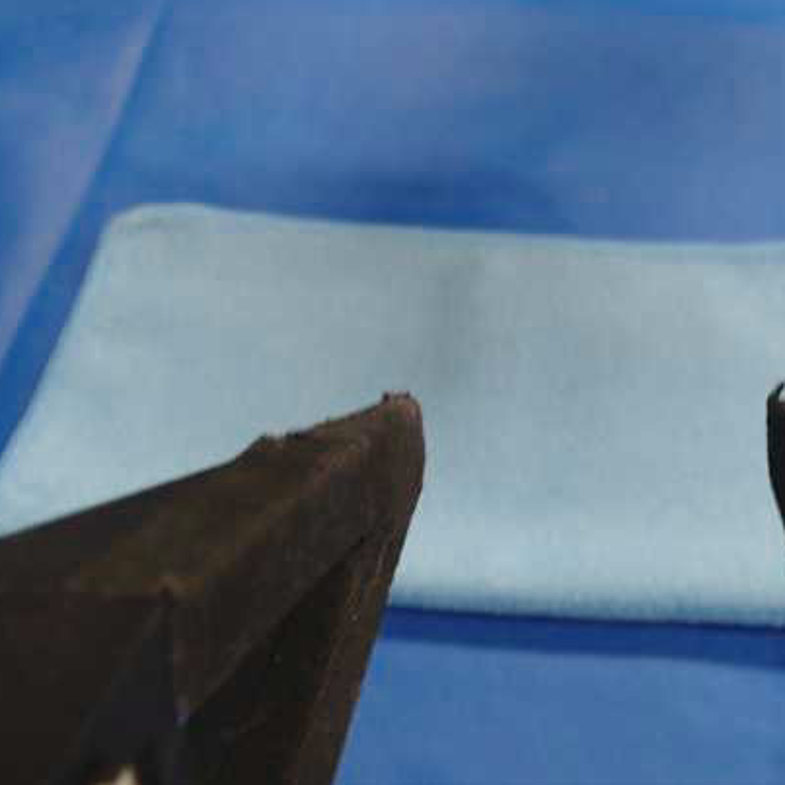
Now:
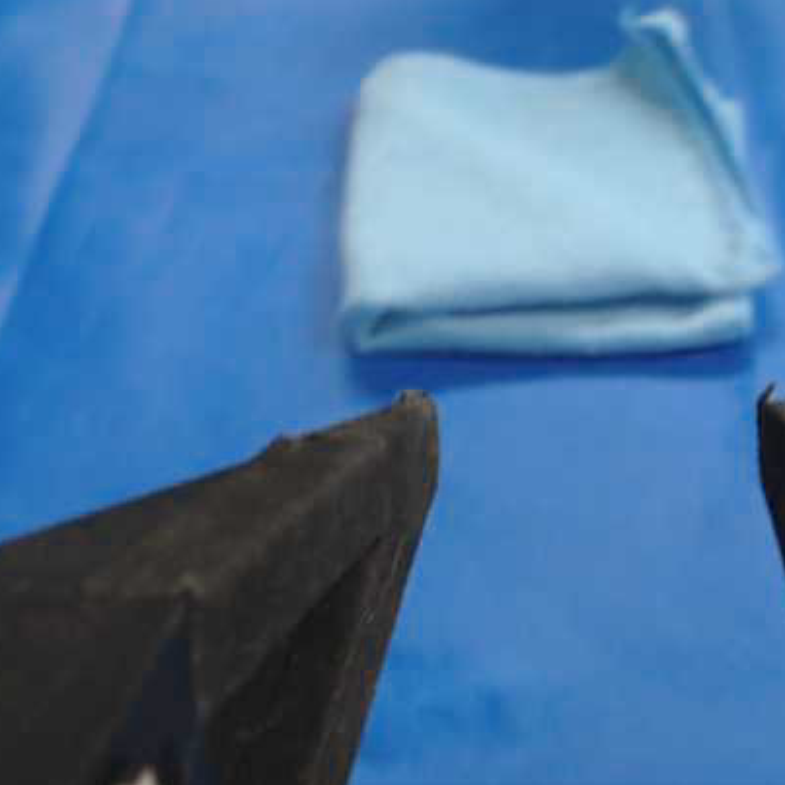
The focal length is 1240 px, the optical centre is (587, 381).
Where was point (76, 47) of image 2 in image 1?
[65, 137]
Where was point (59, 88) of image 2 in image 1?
[39, 190]
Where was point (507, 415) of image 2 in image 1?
[526, 696]
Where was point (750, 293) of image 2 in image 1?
out of view
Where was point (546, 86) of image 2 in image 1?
[599, 246]
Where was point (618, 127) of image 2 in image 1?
[680, 310]
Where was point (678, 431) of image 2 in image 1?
[731, 738]
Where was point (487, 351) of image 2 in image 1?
[509, 606]
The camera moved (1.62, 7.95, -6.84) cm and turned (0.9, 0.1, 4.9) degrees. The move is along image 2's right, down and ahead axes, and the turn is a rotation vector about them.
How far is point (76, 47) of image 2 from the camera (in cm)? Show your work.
Match in image 1: (65, 137)
Lens distortion: small
Corrected for the turn = (65, 137) rotated by (-0.9, -0.1, -4.9) degrees = (46, 202)
Shift in y = 202 - 47 = 155 px
Pixels from centre = 202 - 381 = -179 px
Depth = (focal length * move down - pixels from centre * move ahead) / shift = (1240 * 7.95 - (-179) * (-6.84)) / 155 = (9858 - 1224.36) / 155 = 8633.64 / 155 = 55.7 cm
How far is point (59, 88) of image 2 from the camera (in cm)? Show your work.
Match in image 1: (39, 190)
Lens distortion: small
Corrected for the turn = (39, 190) rotated by (-0.9, -0.1, -4.9) degrees = (24, 257)
Shift in y = 257 - 88 = 169 px
Pixels from centre = 257 - 381 = -124 px
Depth = (focal length * move down - pixels from centre * move ahead) / shift = (1240 * 7.95 - (-124) * (-6.84)) / 169 = (9858 - 848.16) / 169 = 9009.84 / 169 = 53.3 cm
